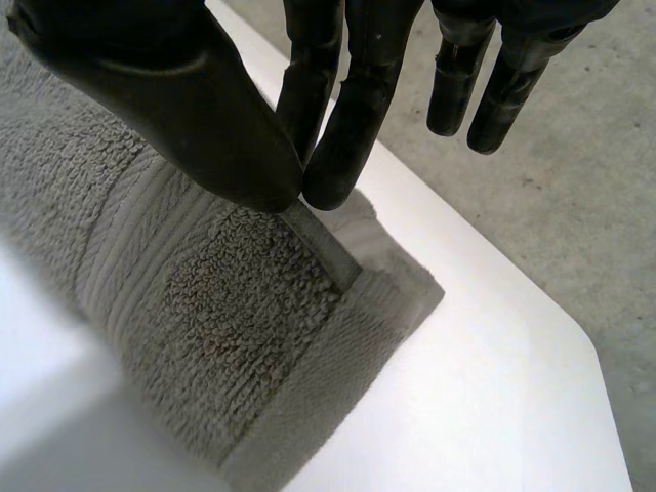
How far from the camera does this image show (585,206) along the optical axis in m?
0.582

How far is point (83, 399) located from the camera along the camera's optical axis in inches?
5.90

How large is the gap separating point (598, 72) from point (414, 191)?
0.285m

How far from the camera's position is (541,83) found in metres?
0.565

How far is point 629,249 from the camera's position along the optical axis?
0.571 meters

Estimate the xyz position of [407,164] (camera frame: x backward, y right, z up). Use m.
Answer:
(-0.682, 0.140, 0.132)

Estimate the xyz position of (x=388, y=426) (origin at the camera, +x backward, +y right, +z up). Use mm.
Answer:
(-234, 38, -107)

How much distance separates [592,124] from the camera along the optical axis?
0.551m

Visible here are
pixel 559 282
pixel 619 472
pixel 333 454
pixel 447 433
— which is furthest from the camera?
pixel 559 282

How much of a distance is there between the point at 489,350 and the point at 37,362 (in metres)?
0.349

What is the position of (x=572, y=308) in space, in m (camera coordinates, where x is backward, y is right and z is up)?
(-0.625, 0.387, -0.102)

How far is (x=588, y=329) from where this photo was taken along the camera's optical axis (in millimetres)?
622

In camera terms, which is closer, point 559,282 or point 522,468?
point 522,468

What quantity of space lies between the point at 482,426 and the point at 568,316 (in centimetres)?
42.1

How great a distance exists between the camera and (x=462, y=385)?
0.308 meters

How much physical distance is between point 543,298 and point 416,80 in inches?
15.37

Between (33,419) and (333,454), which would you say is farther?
(333,454)

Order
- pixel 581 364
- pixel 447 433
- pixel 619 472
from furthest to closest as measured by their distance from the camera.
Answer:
1. pixel 581 364
2. pixel 619 472
3. pixel 447 433

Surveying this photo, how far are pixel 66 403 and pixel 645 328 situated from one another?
0.722 metres

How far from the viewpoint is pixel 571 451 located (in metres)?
0.345

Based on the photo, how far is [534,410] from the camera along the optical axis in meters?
0.352

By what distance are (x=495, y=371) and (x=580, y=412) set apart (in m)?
0.138

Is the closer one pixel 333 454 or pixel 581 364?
pixel 333 454
